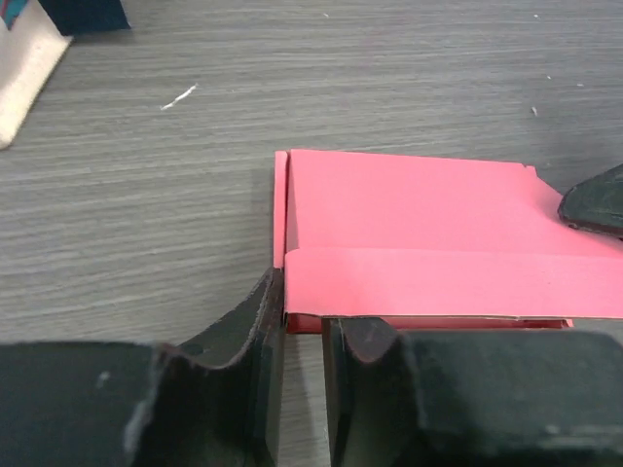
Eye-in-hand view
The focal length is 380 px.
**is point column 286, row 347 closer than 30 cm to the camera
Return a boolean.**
true

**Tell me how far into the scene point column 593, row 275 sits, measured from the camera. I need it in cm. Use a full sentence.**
The camera is separated from point column 593, row 275 by 11.4 cm.

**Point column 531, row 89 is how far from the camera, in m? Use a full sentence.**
Seen from the camera, point column 531, row 89 lies at a depth of 0.244 m.

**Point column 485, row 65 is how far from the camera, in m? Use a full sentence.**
The range from the camera to point column 485, row 65 is 0.248 m.

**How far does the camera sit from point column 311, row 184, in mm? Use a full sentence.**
The camera is separated from point column 311, row 184 by 145 mm.

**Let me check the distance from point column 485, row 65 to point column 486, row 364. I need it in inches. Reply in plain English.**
Straight-line distance, point column 485, row 65 to point column 486, row 364: 10.5 in.

